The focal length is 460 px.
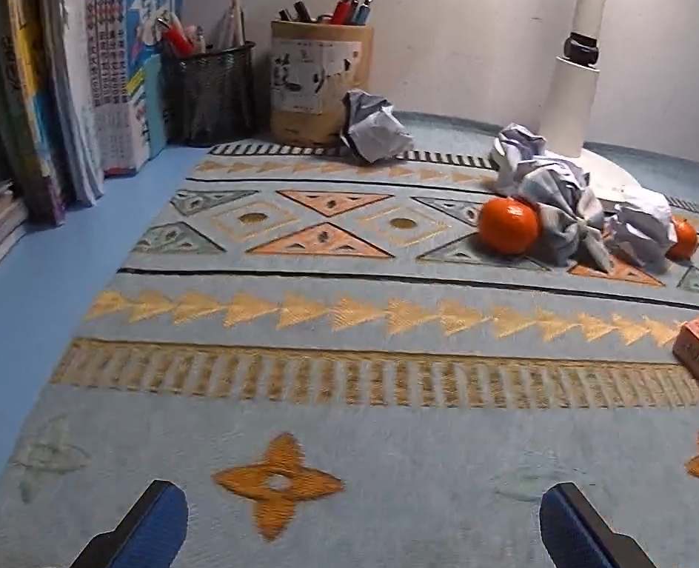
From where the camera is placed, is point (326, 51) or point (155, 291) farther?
point (326, 51)

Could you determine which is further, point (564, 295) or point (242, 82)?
point (242, 82)

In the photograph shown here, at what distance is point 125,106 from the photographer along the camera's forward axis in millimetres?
336

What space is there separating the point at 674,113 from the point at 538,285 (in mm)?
425

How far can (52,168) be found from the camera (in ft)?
0.948

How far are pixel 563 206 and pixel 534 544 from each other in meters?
0.219

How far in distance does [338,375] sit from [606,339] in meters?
0.149

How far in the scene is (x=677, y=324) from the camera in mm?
238

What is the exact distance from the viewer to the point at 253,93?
0.437 metres

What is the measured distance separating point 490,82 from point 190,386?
44.9 cm

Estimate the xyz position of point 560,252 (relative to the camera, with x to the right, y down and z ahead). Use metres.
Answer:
(0.136, -0.024, 0.274)

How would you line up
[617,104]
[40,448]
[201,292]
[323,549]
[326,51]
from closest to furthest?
[323,549]
[40,448]
[201,292]
[326,51]
[617,104]

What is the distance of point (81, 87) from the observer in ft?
0.960

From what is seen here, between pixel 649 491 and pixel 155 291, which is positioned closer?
pixel 649 491

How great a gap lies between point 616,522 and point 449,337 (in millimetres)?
116

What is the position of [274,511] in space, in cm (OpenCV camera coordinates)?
(-2.6, 7.7, 14.0)

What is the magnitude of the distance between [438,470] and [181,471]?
0.097 metres

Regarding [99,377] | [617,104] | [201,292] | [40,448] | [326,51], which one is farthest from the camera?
[617,104]

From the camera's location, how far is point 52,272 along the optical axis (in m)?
0.253

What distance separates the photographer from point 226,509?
14.0 centimetres

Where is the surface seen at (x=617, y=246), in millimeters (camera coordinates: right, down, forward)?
(206, -36, 310)

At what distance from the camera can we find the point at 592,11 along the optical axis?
33.9 cm

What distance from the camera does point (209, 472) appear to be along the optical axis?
0.496ft
